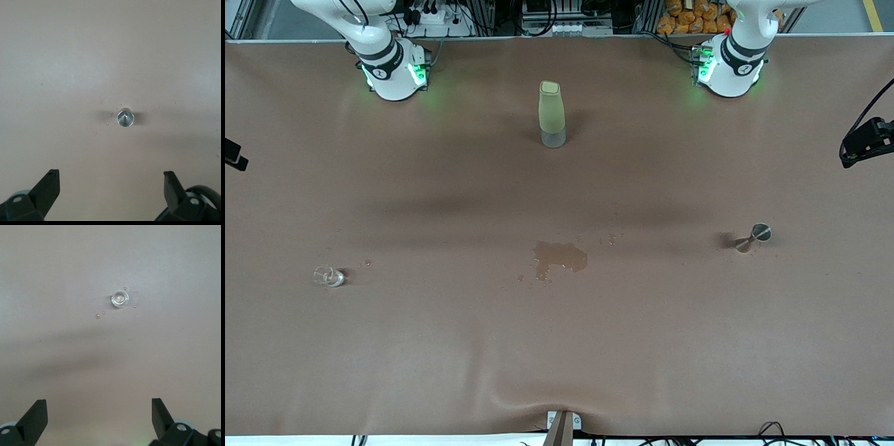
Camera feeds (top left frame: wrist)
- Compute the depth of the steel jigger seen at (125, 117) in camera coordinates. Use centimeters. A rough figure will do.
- I'd say 63 centimeters.
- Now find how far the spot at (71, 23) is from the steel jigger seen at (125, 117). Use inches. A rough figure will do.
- About 14 inches, straight-line.
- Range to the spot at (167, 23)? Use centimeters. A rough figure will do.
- Its depth is about 58 centimeters.
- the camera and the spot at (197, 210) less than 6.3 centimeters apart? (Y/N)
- N
